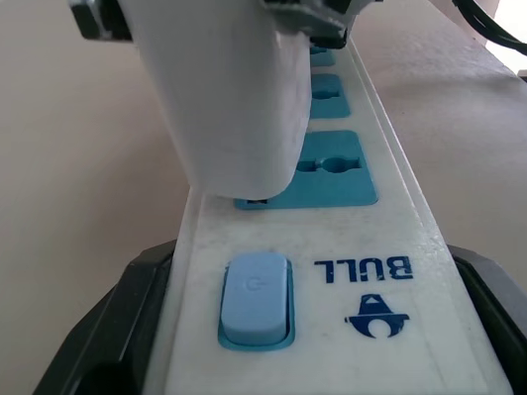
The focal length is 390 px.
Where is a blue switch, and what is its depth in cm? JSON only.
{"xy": [256, 297], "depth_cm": 6.7}
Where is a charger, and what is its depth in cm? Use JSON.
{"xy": [220, 83], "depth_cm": 6.0}
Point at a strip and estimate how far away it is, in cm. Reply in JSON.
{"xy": [343, 271], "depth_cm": 7.3}
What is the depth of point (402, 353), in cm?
6.1
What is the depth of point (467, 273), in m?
0.075
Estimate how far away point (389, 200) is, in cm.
8.6
